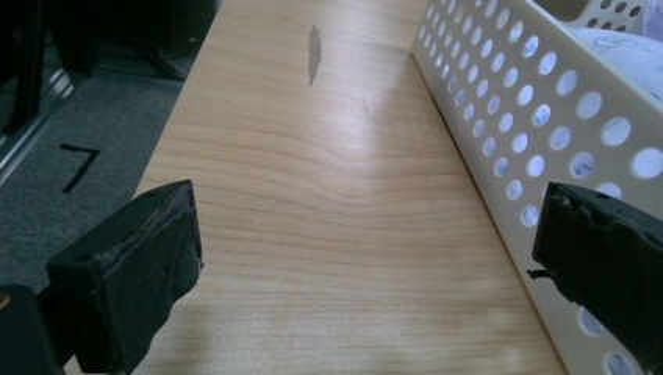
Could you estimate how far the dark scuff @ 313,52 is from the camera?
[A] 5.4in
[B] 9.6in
B
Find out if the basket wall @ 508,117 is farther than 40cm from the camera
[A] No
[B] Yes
A
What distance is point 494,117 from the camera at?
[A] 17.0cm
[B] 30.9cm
A
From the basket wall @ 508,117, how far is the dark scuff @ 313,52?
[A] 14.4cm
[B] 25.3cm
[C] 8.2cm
A
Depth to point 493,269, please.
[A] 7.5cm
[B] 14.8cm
B
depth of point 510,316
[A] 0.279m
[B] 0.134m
B
